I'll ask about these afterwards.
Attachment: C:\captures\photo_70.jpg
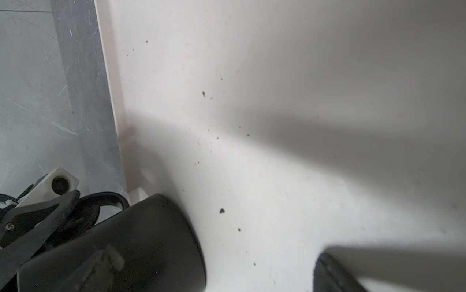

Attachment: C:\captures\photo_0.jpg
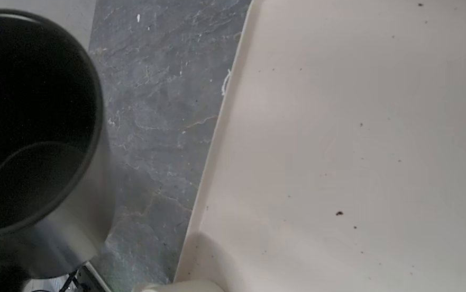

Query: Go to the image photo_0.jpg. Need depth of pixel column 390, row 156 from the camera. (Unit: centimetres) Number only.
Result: 29.3
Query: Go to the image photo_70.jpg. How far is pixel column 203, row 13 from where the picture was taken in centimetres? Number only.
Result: 11.0
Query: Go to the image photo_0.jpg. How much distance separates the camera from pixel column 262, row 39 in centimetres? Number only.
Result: 36.9
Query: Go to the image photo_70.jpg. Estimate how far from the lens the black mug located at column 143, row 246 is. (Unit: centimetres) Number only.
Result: 16.8
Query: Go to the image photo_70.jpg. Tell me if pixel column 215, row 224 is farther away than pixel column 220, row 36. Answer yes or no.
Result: Yes.
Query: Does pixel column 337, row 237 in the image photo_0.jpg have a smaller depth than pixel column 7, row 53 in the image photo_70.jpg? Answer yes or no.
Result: Yes.
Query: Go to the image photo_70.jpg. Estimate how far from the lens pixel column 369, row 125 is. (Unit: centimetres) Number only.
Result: 7.4
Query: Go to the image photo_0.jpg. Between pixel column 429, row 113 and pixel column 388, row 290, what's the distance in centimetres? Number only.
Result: 11.5
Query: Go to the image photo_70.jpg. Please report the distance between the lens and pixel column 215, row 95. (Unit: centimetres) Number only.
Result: 12.1
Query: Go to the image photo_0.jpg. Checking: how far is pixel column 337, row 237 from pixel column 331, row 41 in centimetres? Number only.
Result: 14.6
